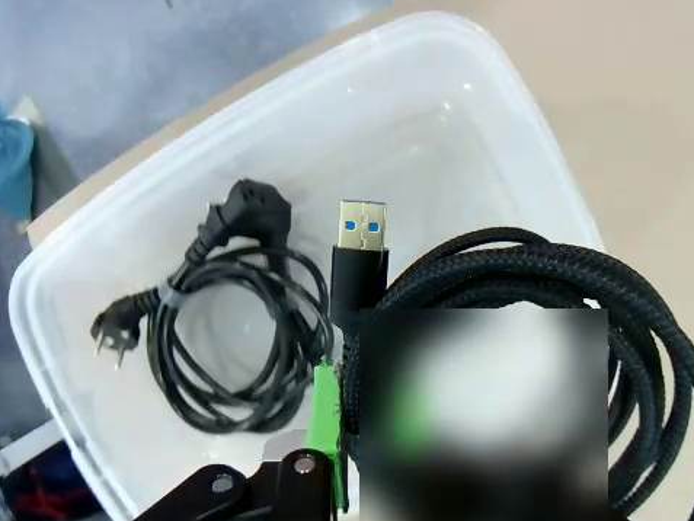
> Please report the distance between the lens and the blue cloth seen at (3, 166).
Roughly 50.9 in from the viewpoint.
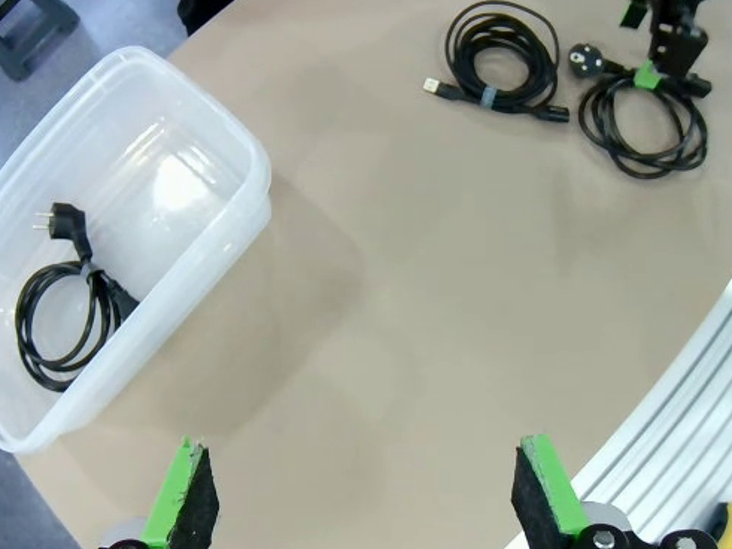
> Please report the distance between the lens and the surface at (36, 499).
Roughly 52.1 in from the viewpoint.
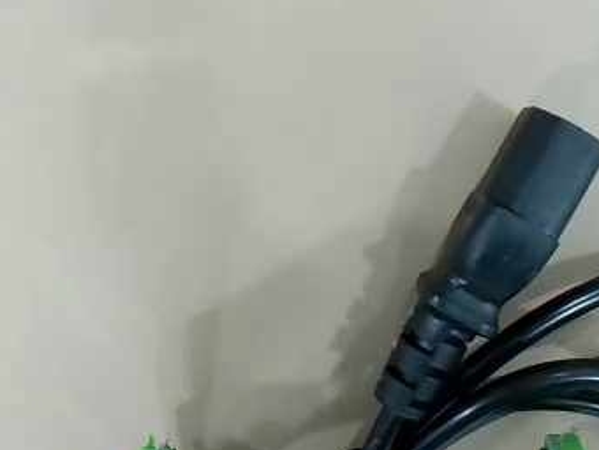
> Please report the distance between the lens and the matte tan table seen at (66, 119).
Roughly 5.1 in from the viewpoint.
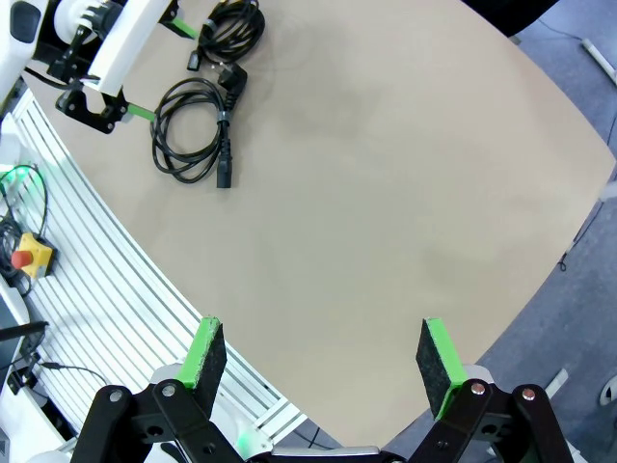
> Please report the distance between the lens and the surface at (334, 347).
Roughly 16.8 in from the viewpoint.
